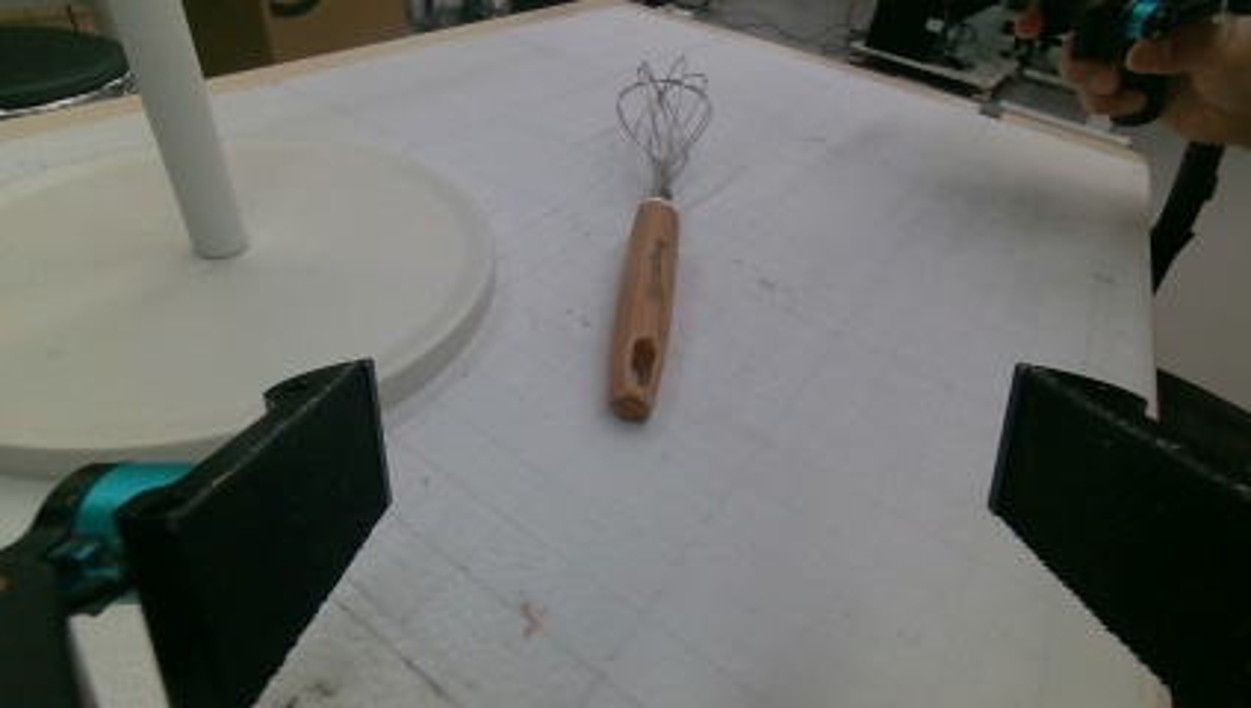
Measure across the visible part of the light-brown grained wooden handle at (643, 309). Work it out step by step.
Physical size ≈ 2.1 cm
Opposite edges: (617, 306), (669, 312)
Size in pixels = sqrt((669 - 617)^2 + (312 - 306)^2) = 52 px
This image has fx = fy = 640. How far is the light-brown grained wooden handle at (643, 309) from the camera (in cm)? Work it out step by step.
Depth = focal length * physical size / size in pixels = 640 * 2.1 / 52 = 25.8 cm
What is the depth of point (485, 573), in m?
0.173
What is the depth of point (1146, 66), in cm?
32.7
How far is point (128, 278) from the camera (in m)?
0.229
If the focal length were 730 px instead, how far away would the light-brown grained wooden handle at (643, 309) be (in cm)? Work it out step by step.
Depth = focal length * physical size / size in pixels = 730 * 2.1 / 52 = 29.5 cm
